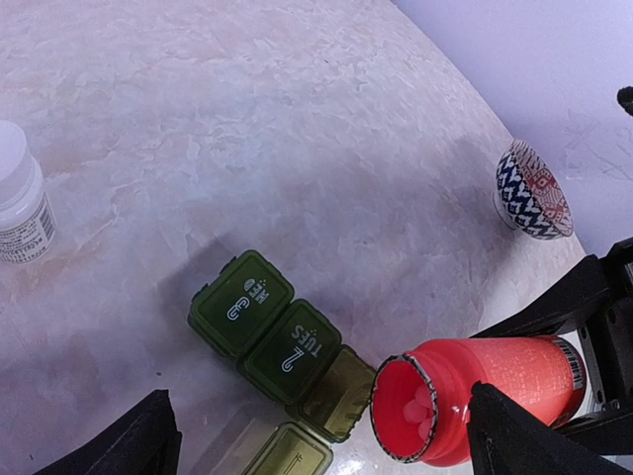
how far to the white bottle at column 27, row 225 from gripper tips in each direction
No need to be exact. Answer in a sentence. The arm brings its fingertips to the white bottle at column 27, row 225 by translating the gripper 11 centimeters left, 5 centimeters up and 3 centimeters forward.
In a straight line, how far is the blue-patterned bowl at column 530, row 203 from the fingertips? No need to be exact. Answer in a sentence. The distance from the fingertips to the blue-patterned bowl is 28 centimeters.
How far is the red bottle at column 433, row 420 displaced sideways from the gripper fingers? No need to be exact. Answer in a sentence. The lateral shift required before the jaws line up with the red bottle at column 433, row 420 is 4 centimeters right.
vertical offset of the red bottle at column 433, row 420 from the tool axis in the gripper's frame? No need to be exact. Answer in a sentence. The TCP, moving up or down in the tool frame to center on the red bottle at column 433, row 420, needs to go 1 centimeter down.
